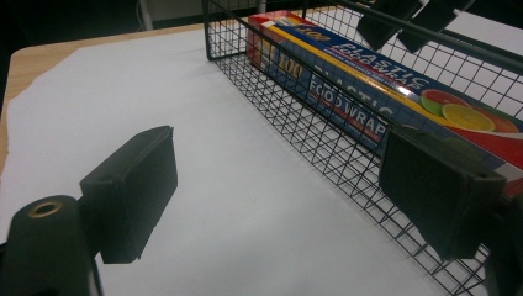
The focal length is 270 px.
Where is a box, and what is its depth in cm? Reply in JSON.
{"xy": [402, 96], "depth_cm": 19.2}
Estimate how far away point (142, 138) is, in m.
0.091
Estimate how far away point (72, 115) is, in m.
0.247
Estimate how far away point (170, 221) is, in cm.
17.5
